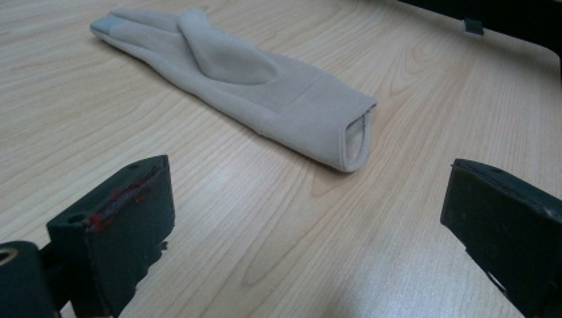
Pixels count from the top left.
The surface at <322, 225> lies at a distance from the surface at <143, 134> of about 11.8 cm.
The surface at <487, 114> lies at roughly 22.9 cm from the camera.
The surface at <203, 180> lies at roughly 15.4 cm from the camera.
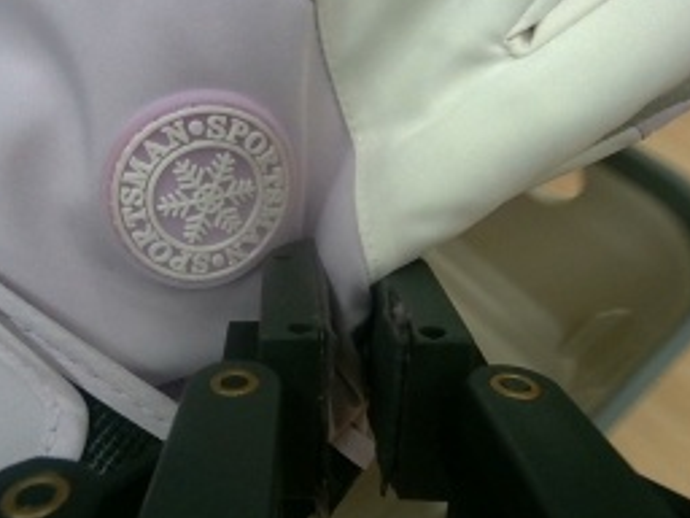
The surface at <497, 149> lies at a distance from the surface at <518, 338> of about 17.3 cm.
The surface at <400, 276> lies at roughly 9.4 cm from the camera.
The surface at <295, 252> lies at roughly 9.6 cm from the camera.
